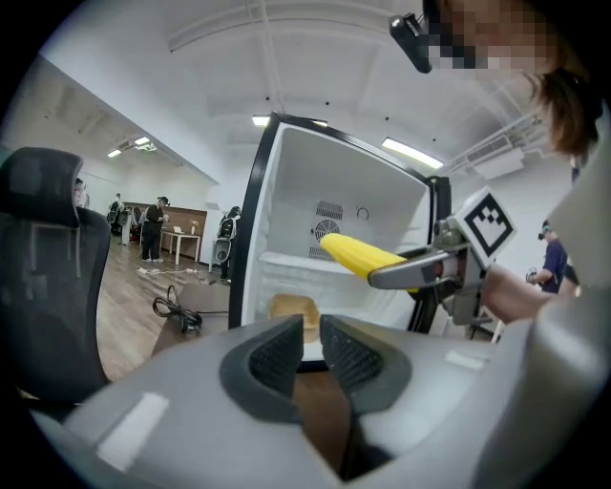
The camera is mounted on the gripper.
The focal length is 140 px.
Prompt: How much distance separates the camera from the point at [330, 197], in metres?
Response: About 0.452 metres.

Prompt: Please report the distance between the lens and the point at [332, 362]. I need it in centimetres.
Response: About 9.2 centimetres.

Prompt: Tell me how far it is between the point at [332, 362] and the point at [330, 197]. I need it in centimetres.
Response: About 43.7 centimetres.

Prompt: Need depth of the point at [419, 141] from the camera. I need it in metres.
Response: About 2.073 metres.

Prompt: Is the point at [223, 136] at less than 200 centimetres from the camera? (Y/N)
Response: N.

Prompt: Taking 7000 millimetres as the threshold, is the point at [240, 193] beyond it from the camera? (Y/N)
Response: N.

